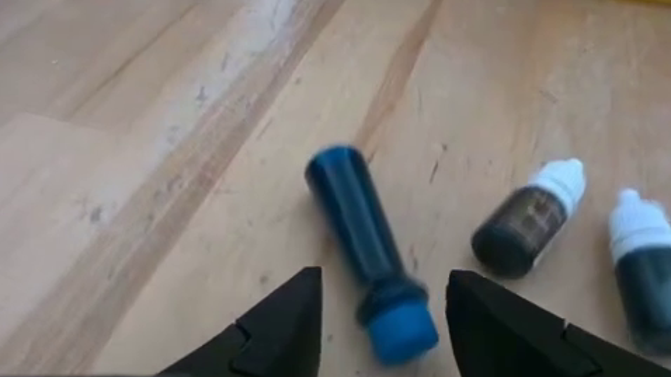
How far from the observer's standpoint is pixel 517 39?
0.212 meters

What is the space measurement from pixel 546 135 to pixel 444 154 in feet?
0.137

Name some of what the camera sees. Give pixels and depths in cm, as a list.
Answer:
- darker bottle (659, 268): 11.4 cm

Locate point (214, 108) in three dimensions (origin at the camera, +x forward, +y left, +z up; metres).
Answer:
(0.183, 0.049, 0.032)

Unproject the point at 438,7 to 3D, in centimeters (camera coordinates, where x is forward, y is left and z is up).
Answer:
(23.2, -5.2, 9.1)

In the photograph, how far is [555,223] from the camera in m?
0.125

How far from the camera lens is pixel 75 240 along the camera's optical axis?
0.142 meters

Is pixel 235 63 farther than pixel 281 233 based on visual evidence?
Yes

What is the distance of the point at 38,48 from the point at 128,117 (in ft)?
0.248

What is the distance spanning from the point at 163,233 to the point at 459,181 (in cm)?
10.0

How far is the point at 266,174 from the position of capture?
159mm

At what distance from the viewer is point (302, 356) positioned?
7.9cm

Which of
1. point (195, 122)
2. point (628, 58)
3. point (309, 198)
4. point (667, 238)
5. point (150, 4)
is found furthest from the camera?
point (150, 4)

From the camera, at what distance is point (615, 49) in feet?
0.678

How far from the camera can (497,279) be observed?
13.1 centimetres

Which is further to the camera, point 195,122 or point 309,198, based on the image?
point 195,122

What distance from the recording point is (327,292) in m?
0.129

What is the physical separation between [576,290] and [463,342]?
56 mm
